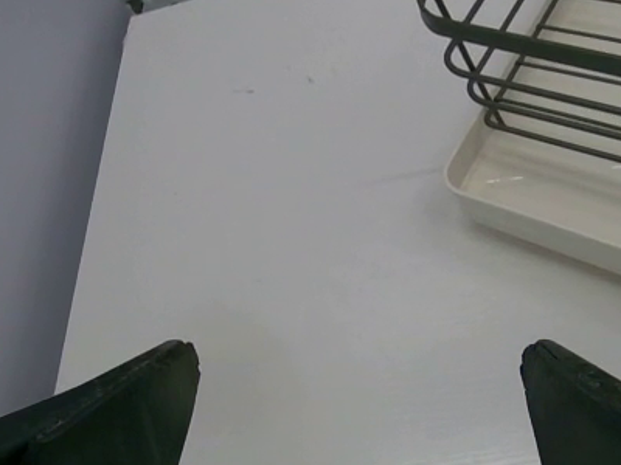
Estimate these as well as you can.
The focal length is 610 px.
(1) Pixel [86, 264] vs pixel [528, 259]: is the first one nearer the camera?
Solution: No.
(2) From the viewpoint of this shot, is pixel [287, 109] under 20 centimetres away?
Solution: No.
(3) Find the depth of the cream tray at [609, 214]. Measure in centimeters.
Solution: ~30.9 centimetres.
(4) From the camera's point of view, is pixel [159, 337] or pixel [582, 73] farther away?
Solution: Pixel [159, 337].
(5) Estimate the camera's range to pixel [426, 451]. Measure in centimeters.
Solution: ~30.4 centimetres.
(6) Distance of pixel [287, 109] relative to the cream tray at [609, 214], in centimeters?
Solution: ~25.1 centimetres.
